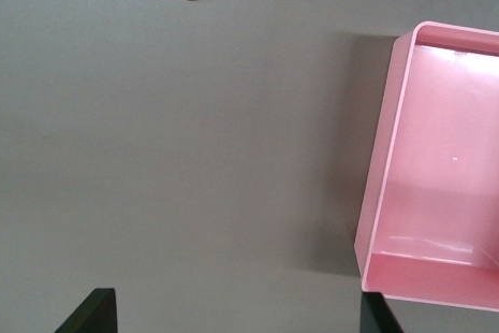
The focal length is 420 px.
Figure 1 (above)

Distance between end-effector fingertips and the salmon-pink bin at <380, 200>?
33.6 cm.
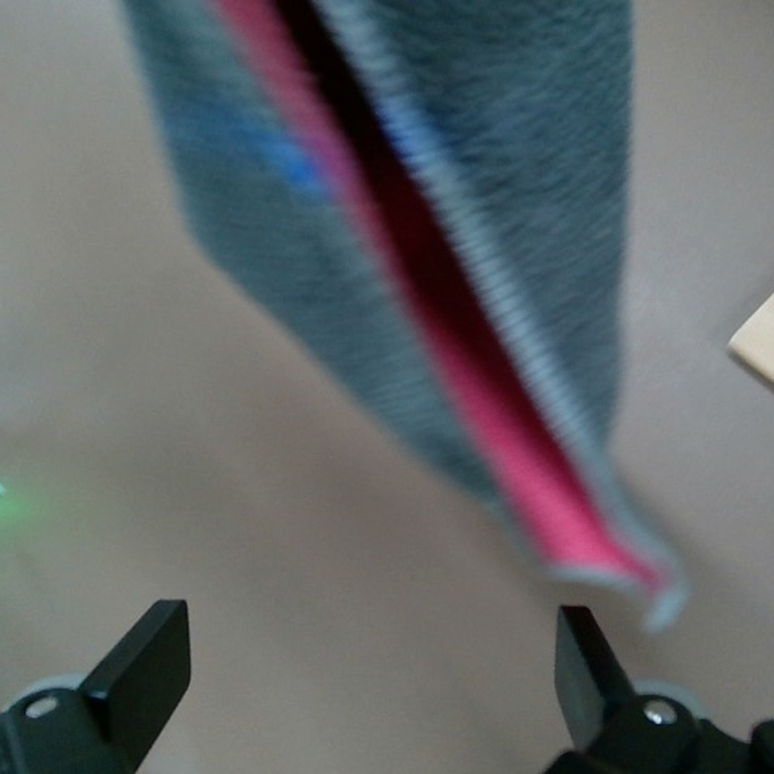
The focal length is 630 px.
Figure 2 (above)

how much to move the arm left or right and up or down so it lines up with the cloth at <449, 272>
1.9 cm to the right, then 9.0 cm up.
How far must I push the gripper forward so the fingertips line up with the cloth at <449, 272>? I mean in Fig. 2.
1.0 cm.
